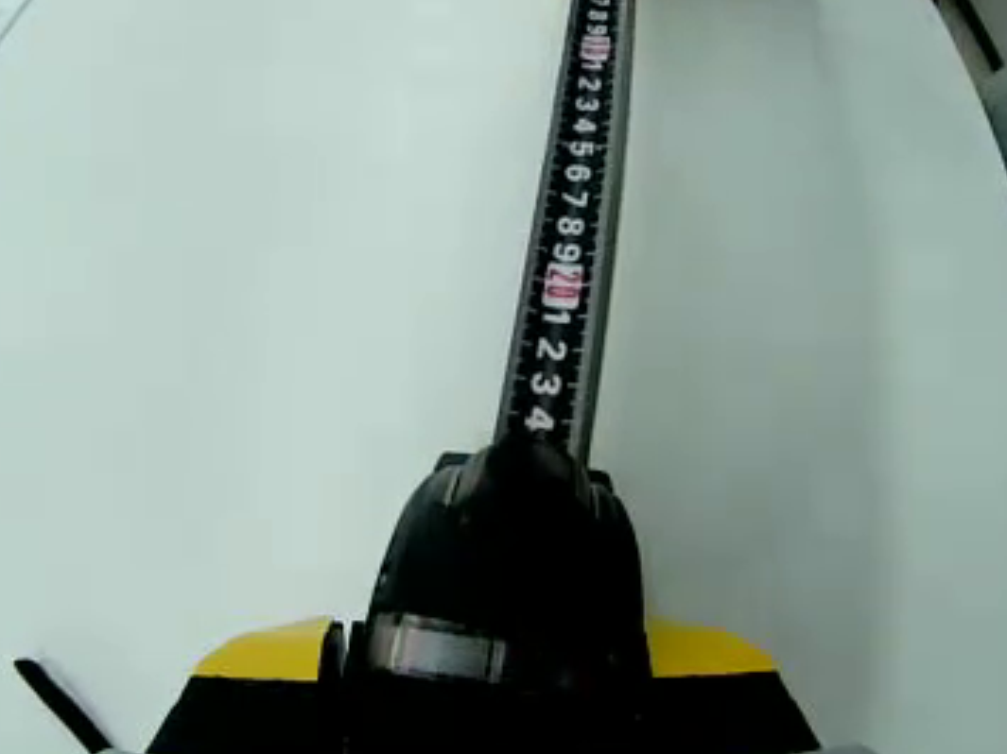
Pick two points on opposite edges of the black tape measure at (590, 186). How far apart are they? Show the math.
Physical size ≈ 2.5 cm
Edges: (542, 178), (618, 191)
Size in pixels = √((618 - 542)² + (191 - 178)²) = 77 px
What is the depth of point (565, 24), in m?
0.230
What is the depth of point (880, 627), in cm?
14.9
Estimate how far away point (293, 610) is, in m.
0.152
